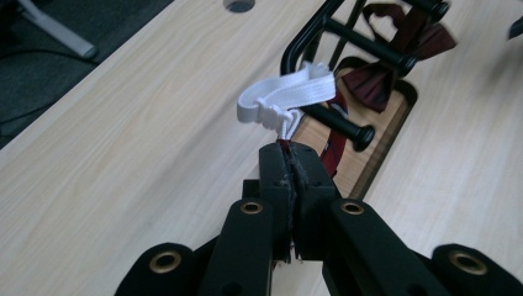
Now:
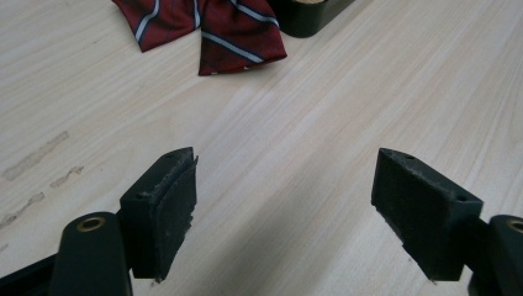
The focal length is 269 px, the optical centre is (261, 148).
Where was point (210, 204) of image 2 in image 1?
out of view
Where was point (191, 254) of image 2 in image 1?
out of view
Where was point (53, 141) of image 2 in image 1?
out of view
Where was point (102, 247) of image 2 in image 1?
on the gripper
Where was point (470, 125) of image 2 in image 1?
out of view
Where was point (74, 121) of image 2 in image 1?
out of view
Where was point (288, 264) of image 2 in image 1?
out of view
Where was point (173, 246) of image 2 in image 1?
on the gripper
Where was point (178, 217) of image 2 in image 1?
on the gripper
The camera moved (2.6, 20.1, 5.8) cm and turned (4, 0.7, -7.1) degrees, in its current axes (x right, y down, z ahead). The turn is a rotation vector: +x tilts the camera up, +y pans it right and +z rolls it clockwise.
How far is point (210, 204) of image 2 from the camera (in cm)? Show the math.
In image 1: out of view, so can't triangulate
Estimated depth ~ 15.1 cm
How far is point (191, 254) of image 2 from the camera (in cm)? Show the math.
In image 1: out of view, so can't triangulate
Estimated depth ~ 13.9 cm
